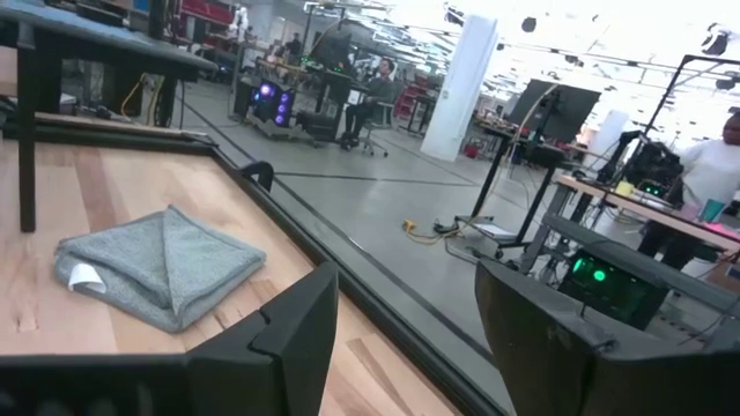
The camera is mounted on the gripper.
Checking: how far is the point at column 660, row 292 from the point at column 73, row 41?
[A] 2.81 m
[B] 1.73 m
[A]
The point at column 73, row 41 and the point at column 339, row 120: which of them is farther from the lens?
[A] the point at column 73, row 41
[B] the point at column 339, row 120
[B]
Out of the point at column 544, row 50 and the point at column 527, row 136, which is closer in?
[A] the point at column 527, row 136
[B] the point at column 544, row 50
[A]
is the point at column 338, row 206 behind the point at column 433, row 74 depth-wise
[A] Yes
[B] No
[B]
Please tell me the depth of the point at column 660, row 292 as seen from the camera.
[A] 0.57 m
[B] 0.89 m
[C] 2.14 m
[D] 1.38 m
[C]
